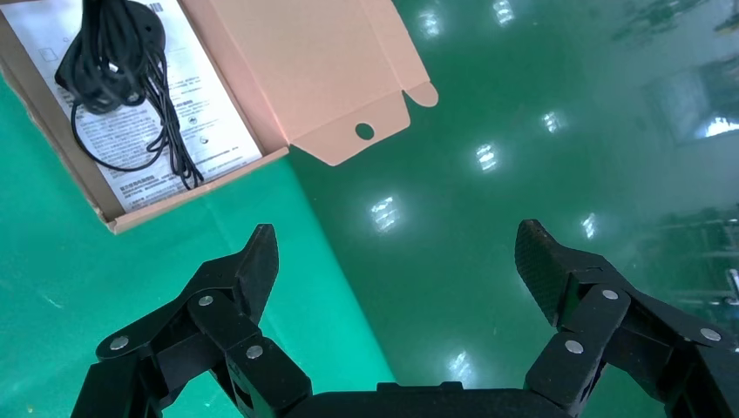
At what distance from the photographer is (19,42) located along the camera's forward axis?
0.329m

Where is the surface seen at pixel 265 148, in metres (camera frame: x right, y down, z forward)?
(-0.123, -0.075, 0.437)

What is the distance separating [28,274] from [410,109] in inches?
19.12

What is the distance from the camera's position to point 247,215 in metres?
0.423

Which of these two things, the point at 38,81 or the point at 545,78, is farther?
the point at 545,78

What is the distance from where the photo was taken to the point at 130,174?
1.190ft

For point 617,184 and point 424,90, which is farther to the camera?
point 617,184

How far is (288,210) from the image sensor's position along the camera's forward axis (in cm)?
45.2

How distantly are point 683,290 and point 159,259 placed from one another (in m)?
1.232

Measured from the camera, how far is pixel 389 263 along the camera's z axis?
524 millimetres

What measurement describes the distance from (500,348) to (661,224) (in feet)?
2.227

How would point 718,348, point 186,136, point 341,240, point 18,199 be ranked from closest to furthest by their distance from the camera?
1. point 718,348
2. point 18,199
3. point 186,136
4. point 341,240

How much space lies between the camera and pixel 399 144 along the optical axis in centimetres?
56.4

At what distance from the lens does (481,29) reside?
27.47 inches

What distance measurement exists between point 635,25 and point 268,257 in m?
1.334

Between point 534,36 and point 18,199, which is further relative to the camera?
point 534,36

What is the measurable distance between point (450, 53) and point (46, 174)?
1.885 ft

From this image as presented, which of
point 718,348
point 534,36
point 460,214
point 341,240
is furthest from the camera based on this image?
point 534,36

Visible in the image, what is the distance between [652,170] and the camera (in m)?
1.012

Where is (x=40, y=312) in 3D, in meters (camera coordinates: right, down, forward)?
(-0.275, 0.082, 0.312)

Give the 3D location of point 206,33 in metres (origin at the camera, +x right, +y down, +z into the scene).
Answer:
(-0.177, -0.193, 0.405)

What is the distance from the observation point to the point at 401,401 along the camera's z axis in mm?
68

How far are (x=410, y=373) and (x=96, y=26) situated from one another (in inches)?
20.34
